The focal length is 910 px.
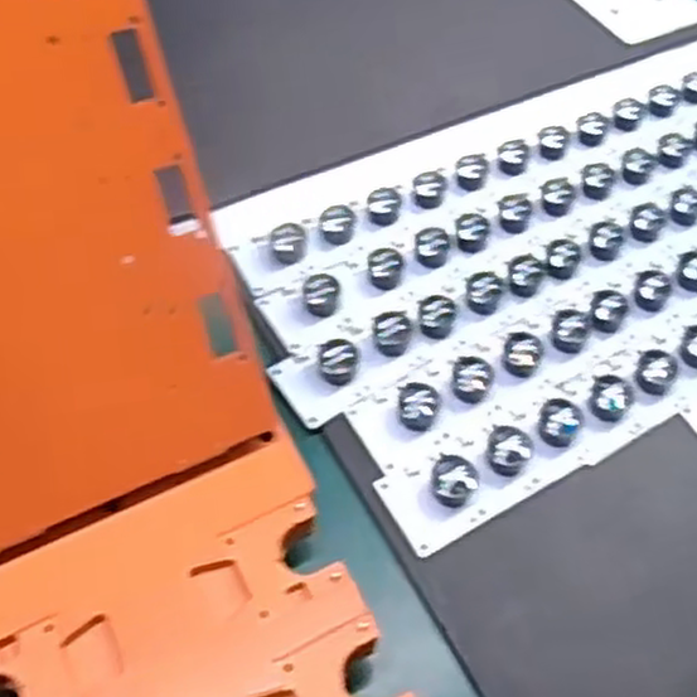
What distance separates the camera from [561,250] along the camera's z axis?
1.758 feet

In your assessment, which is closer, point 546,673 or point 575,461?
point 546,673

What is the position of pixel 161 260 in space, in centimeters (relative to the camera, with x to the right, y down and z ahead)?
(-8.2, -3.9, 40.1)

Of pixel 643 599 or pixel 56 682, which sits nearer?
pixel 56 682

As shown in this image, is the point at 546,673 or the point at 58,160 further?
the point at 546,673

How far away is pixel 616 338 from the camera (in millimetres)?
525

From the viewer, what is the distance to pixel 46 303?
1.272 feet

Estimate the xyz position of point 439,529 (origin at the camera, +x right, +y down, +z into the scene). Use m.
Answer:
(0.044, 0.087, 0.455)

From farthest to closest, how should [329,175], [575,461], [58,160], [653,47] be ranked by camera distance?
[653,47], [329,175], [575,461], [58,160]

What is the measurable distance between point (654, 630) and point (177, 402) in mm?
248

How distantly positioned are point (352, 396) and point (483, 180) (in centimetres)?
19.0

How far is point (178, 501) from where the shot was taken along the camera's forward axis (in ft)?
1.40

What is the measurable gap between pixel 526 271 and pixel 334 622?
0.23 m

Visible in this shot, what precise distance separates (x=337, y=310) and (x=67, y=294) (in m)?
0.18

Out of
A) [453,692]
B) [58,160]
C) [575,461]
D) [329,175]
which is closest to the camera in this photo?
[58,160]

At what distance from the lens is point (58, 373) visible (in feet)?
1.30

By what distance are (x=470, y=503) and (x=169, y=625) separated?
0.502ft

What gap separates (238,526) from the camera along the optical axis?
424 mm

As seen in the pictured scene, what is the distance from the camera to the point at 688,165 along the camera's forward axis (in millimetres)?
616

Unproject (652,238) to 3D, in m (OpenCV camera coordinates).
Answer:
(0.192, -0.069, 0.565)

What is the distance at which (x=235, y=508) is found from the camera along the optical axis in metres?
0.43

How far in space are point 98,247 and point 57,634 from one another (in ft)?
0.53

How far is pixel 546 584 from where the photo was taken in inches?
17.93
